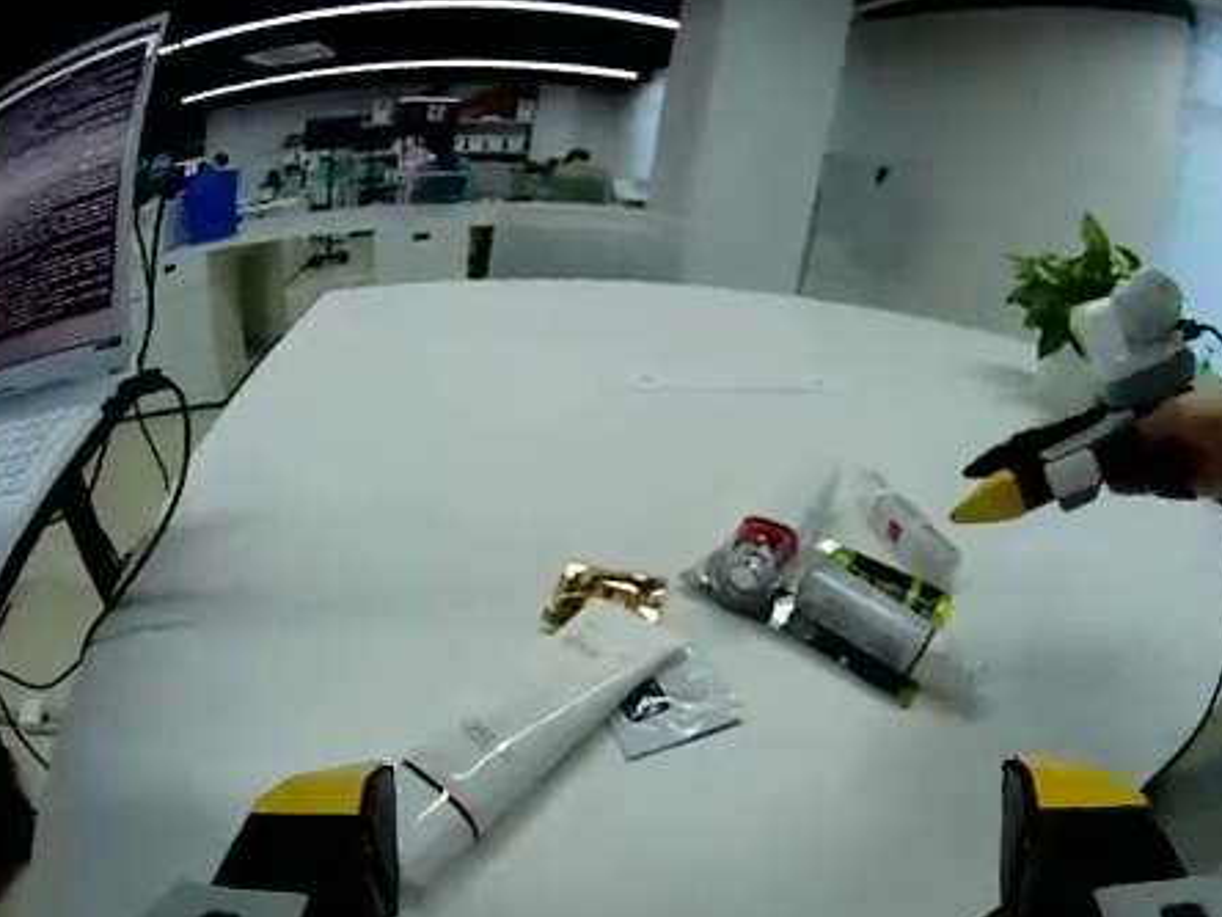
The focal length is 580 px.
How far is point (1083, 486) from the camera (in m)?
0.28
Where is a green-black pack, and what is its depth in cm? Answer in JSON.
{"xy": [860, 604], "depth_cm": 32.0}
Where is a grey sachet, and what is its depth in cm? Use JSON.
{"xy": [661, 709], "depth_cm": 27.7}
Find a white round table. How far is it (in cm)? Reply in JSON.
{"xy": [436, 397], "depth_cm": 54.5}
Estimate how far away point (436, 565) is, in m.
0.34
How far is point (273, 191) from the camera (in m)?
3.76
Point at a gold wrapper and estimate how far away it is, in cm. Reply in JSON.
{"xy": [604, 590], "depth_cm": 34.7}
